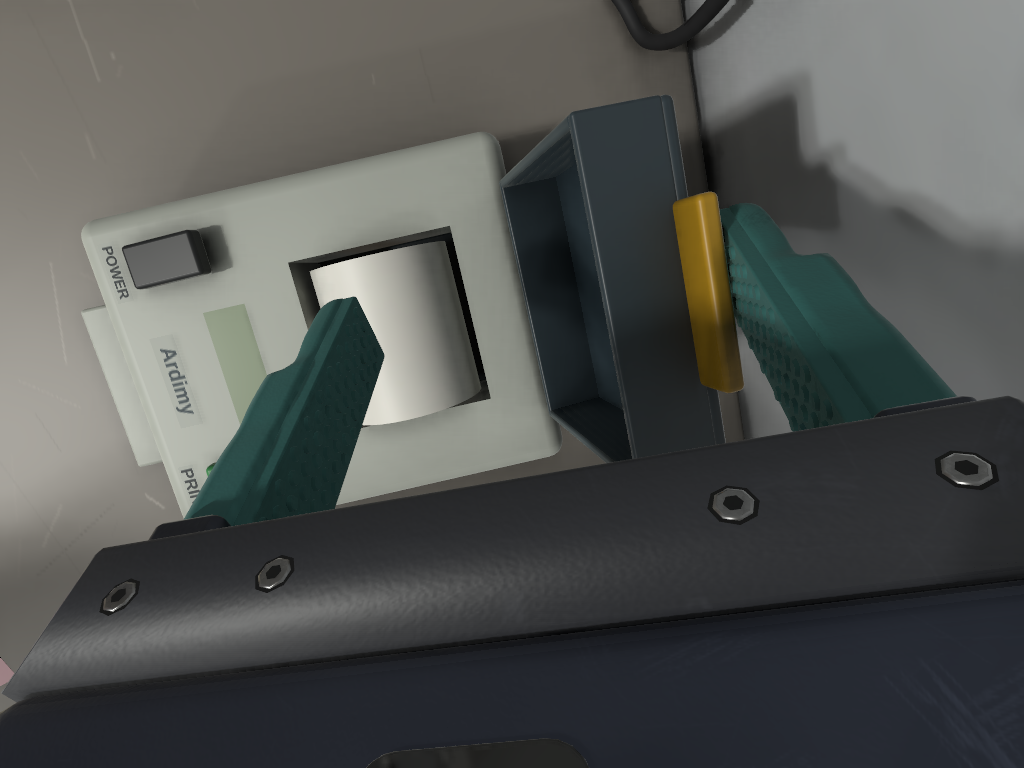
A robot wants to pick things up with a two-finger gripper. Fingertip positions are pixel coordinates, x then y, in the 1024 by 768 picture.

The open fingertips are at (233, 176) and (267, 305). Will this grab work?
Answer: No

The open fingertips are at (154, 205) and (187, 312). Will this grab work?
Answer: Yes

